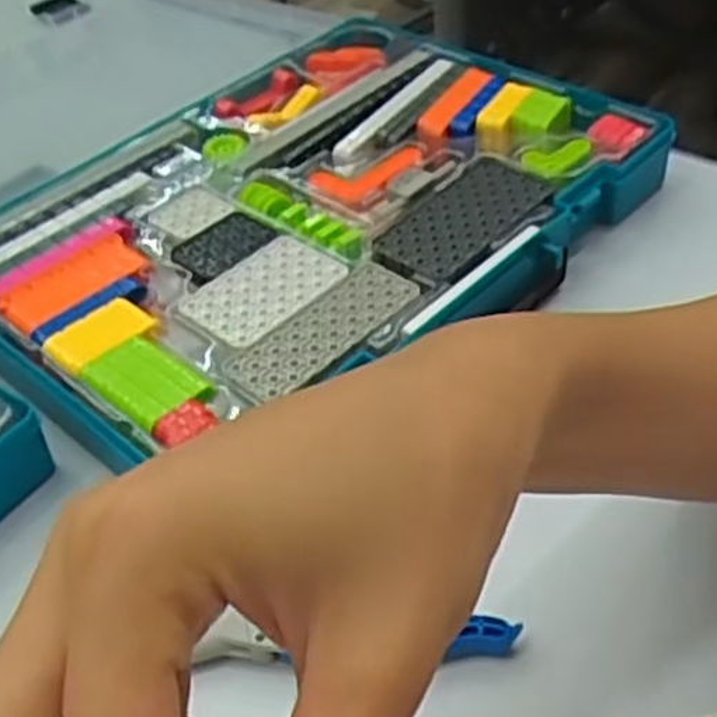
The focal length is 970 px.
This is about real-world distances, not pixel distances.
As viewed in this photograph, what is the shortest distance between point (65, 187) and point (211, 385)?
19.4 centimetres

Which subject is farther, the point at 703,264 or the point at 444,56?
the point at 444,56

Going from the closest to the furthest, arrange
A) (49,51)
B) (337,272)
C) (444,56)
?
(337,272), (444,56), (49,51)

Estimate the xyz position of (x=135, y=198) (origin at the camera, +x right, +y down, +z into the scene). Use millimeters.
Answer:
(-125, -90, 541)

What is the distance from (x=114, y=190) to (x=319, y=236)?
0.430 feet

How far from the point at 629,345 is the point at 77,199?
1.244 feet

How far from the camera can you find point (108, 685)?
6.10 inches

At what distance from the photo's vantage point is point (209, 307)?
18.38 inches

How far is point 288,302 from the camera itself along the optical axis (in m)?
0.47

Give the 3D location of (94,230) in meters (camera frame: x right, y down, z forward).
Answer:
(-0.143, -0.069, 0.523)

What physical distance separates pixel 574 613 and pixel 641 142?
0.30m

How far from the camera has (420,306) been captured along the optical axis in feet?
1.50

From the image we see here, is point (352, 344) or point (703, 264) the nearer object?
point (352, 344)

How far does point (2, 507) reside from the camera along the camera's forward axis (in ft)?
1.43

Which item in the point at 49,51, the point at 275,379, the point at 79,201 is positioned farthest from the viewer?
the point at 49,51

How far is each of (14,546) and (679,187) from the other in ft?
1.35

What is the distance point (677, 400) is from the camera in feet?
0.90

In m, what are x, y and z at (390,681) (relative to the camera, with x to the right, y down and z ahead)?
(0.006, 0.055, 0.167)

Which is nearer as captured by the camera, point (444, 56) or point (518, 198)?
point (518, 198)

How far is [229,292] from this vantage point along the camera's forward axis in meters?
0.47

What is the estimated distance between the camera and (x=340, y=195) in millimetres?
534

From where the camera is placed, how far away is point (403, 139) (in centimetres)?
56.6

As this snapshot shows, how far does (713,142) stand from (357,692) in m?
1.76
